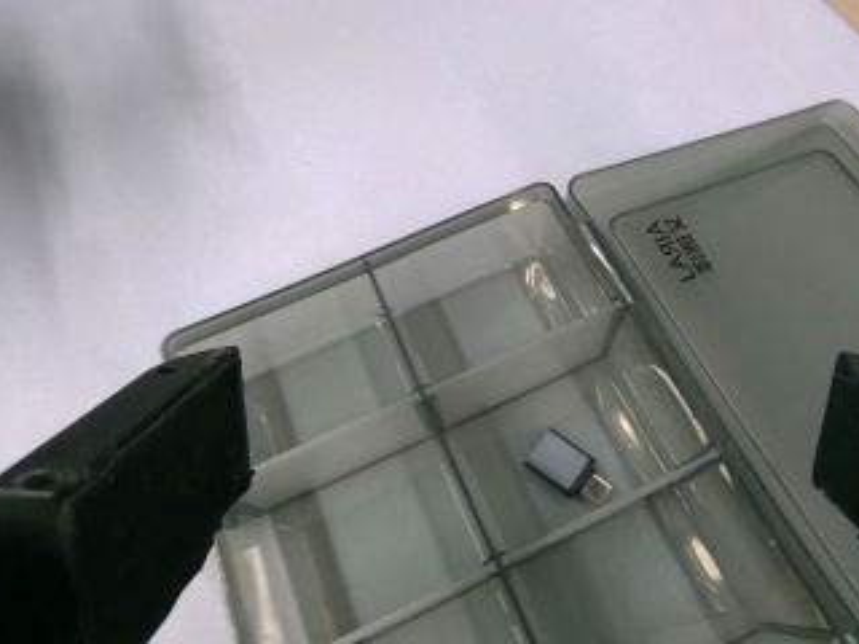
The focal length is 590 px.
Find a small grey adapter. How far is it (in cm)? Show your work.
Position in the image: (562, 468)
Opposite edges: (557, 490), (584, 453)
Apparent size = sqrt((584 - 557)**2 + (490 - 453)**2) = 46 px
Real size ~ 1.4 cm
Depth = focal length * real size / apparent size = 590 * 1.4 / 46 = 18.0 cm
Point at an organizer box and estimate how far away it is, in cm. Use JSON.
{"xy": [790, 334], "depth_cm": 20.3}
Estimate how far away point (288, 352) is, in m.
0.207
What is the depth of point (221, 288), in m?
0.227
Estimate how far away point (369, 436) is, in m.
0.170
